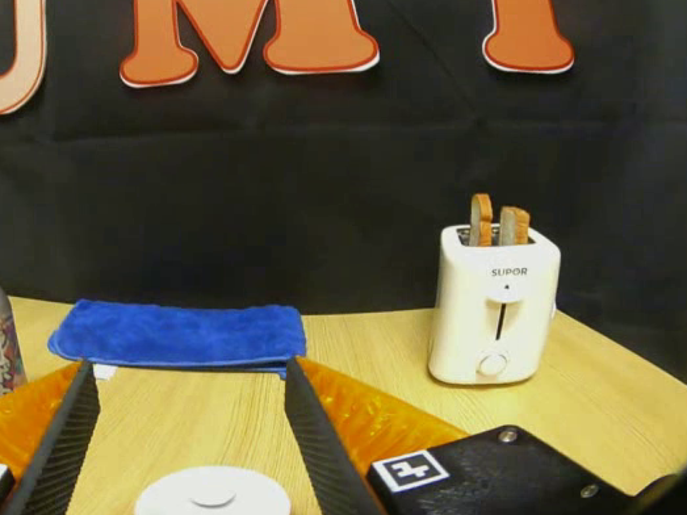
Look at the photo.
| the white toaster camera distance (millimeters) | 384 |
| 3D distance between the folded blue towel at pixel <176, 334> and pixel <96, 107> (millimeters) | 388 |
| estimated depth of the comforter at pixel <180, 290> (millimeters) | comforter not visible |
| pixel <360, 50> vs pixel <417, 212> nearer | pixel <360, 50> |
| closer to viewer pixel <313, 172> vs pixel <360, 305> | pixel <313, 172> |
